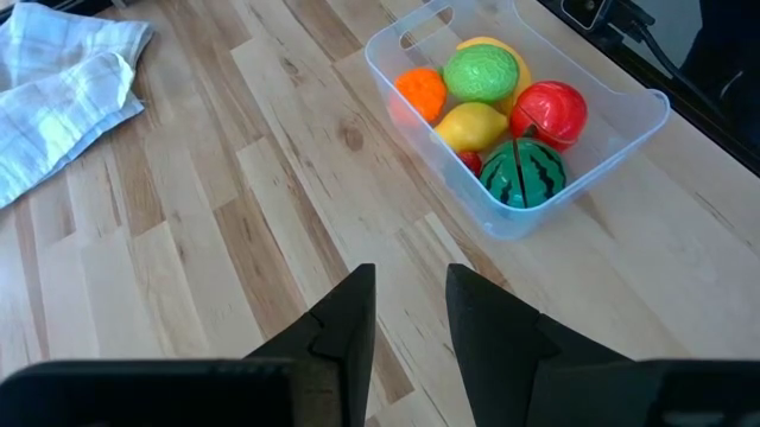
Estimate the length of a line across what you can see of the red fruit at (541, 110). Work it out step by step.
Physical size ≈ 5.4 cm
Edges: (516, 102), (584, 124)
Size in pixels = √((584 - 516)² + (124 - 102)²) = 71 px
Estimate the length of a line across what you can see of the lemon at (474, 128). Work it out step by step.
Physical size ≈ 4.2 cm
Edges: (454, 108), (490, 144)
Size in pixels = √((490 - 454)² + (144 - 108)²) = 51 px
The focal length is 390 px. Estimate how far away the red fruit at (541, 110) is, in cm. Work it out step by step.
Distance = focal length × physical size / size in pixels = 390 × 5.4 / 71 = 29.7 cm
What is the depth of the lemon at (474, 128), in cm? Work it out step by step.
Distance = focal length × physical size / size in pixels = 390 × 4.2 / 51 = 32.1 cm
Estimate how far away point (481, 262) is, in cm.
30.6
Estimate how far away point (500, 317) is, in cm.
7.3
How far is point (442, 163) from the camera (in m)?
0.32
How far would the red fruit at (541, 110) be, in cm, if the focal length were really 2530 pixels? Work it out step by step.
Distance = focal length × physical size / size in pixels = 2530 × 5.4 / 71 = 192.4 cm
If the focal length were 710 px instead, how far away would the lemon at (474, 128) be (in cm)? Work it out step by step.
Distance = focal length × physical size / size in pixels = 710 × 4.2 / 51 = 58.5 cm
